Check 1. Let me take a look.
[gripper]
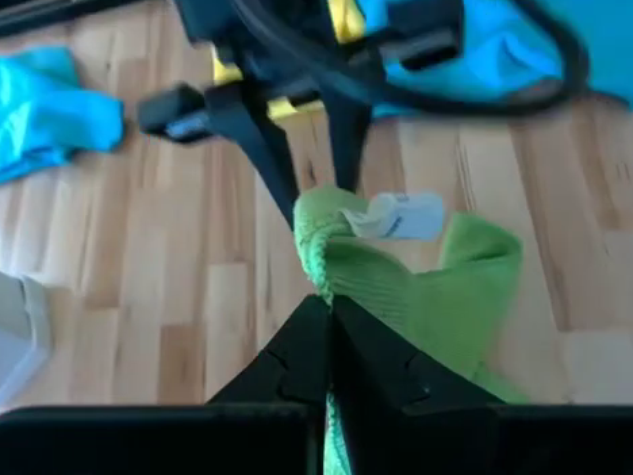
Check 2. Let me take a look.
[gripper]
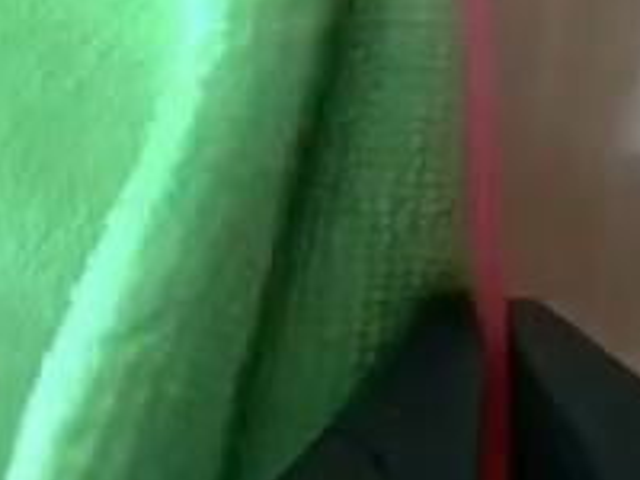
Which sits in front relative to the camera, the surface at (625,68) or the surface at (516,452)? surface at (516,452)
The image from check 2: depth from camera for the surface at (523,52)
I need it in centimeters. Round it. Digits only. 17
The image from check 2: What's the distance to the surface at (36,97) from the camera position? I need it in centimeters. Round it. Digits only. 16
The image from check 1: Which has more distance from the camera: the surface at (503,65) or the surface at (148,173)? surface at (148,173)
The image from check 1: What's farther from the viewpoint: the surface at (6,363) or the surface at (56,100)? surface at (56,100)
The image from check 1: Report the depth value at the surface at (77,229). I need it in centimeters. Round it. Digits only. 43
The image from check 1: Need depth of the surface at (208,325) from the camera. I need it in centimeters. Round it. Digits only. 37
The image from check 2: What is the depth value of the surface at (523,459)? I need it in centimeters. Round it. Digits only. 9
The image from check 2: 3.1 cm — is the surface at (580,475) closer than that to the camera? Nope
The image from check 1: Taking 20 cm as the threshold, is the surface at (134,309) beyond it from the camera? Yep
